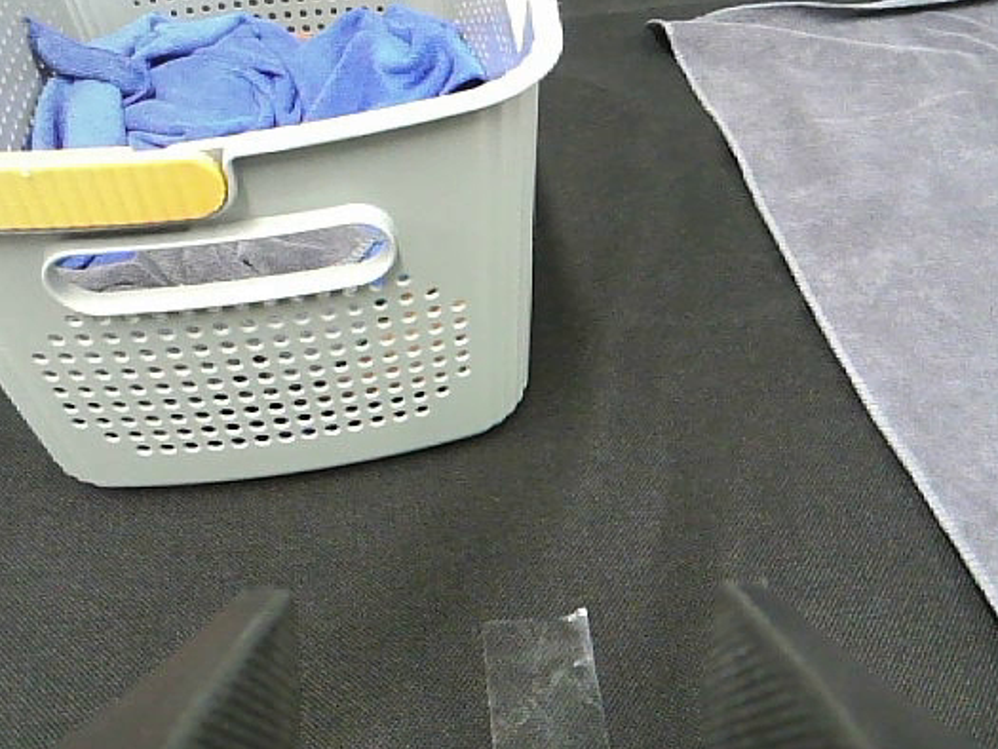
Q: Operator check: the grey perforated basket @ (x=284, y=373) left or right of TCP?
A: left
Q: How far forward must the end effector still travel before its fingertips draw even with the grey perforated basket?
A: 0.260 m
